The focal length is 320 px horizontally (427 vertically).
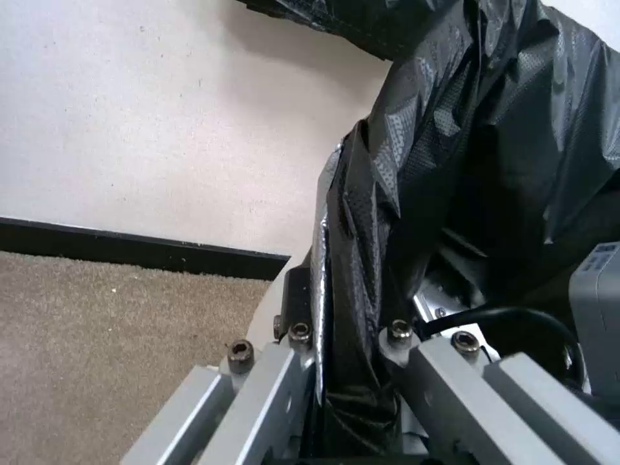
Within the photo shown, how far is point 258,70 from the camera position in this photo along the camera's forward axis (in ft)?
1.51

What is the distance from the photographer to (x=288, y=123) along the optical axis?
1.681 ft

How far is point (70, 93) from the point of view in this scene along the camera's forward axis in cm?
43.2

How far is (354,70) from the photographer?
48.4cm

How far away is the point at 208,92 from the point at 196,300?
284 mm

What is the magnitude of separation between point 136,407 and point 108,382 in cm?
5.2

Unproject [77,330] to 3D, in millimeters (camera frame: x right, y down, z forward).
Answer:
(-364, 111, 486)

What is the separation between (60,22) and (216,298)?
15.09 inches

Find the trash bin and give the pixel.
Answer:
(267,307)

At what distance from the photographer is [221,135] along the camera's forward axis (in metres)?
0.50

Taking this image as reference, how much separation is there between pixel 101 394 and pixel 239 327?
0.22 meters

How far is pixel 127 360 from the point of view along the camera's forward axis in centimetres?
48.4

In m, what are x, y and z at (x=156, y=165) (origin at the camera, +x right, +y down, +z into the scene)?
(-0.249, -0.085, 0.507)

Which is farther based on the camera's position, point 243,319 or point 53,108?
point 243,319

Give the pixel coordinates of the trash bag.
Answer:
(361, 272)

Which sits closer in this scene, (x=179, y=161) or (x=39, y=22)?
(x=39, y=22)

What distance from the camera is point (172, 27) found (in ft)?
1.36

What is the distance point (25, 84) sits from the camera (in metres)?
0.42
